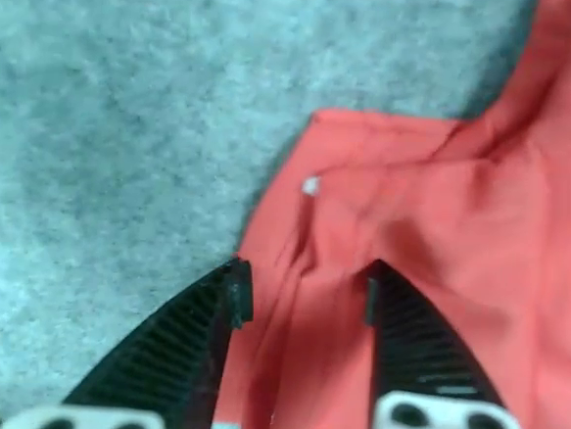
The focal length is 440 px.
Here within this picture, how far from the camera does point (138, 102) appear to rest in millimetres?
95

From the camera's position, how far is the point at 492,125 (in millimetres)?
98

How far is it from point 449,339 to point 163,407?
2.29 inches

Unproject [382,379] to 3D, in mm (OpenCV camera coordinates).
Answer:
(18, 31, 85)

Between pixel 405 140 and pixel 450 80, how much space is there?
0.051ft

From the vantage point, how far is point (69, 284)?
123mm

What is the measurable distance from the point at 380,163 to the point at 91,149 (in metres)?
0.07

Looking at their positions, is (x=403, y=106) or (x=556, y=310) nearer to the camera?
(x=403, y=106)

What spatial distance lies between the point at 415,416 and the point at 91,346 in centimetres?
10.0

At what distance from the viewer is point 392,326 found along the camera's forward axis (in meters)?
0.10

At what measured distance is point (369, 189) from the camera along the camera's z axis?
10.9 centimetres

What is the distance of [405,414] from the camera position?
78 millimetres

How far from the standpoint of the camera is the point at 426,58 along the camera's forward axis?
89mm

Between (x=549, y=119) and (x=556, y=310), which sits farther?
(x=556, y=310)

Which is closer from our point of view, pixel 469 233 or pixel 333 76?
pixel 333 76

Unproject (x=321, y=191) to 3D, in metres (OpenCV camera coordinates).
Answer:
(0.009, -0.006, 0.109)

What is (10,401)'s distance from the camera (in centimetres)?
15.2

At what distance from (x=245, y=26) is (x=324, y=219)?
49 mm

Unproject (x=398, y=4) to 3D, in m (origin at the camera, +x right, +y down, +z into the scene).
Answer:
(0.021, -0.039, 0.084)

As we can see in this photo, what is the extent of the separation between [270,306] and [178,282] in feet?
0.09

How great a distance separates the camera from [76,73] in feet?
0.30
